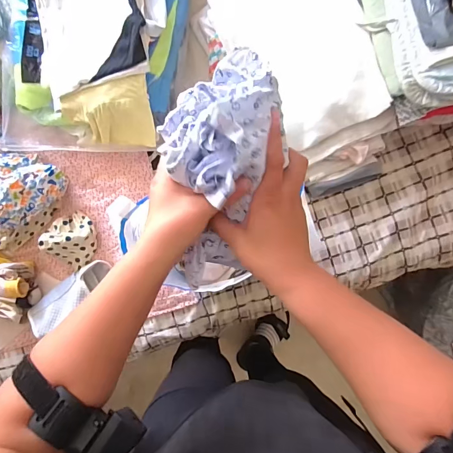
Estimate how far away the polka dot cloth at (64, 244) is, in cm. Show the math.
Endpoints: (46, 229), (93, 259)
True size ≈ 12.0 cm
Size in pixels = √((93 - 46)² + (259 - 229)²) = 56 px
Focal length ≈ 350 px
Depth = focal length × true size / size in pixels = 350 × 12.0 / 56 = 75.0 cm
